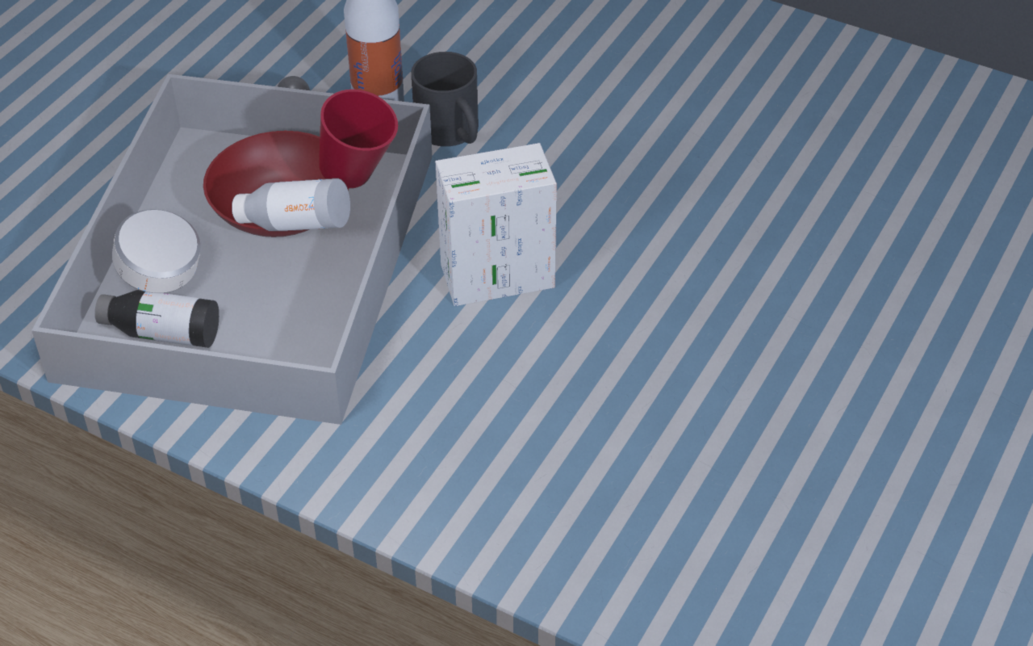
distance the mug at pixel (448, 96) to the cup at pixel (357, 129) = 0.12 meters
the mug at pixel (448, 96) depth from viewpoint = 1.85 meters
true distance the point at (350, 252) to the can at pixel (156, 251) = 0.21 meters
